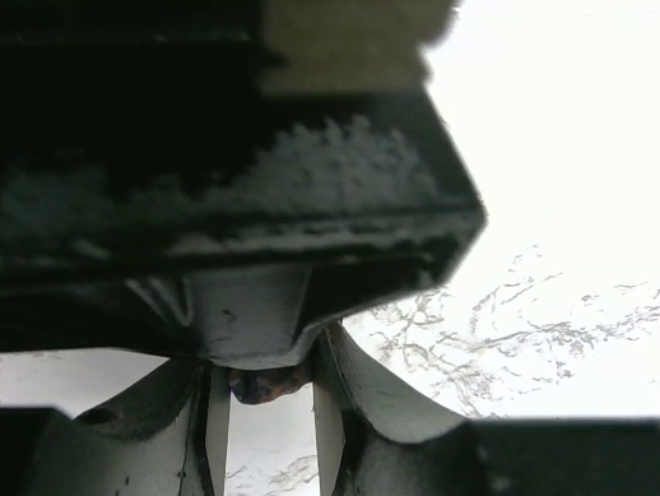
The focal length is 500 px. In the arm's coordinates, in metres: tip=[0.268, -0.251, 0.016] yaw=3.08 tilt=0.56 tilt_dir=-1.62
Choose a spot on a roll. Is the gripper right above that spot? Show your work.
Roll: at (265, 384)
Spot straight below the gripper: (273, 318)
Offset right in the image ≈ -0.002 m
Offset up in the image ≈ -0.009 m
Image right, in the arm's axes = (cos(yaw), sin(yaw)) = (cos(3.08), sin(3.08)) = (-0.998, 0.062)
Image up, in the arm's axes = (-sin(yaw), cos(yaw)) = (-0.062, -0.998)
Move = offset right * image right + offset up * image up = -0.002 * (-0.998, 0.062) + (-0.009) * (-0.062, -0.998) = (0.003, 0.009) m
Target = tip + move = (0.268, -0.251) + (0.003, 0.009) = (0.271, -0.242) m
Distance to move = sqrt(0.003^2 + 0.009^2) = 0.009 m
Lined up (within 0.02 m)? 0.009 < 0.02, so yes
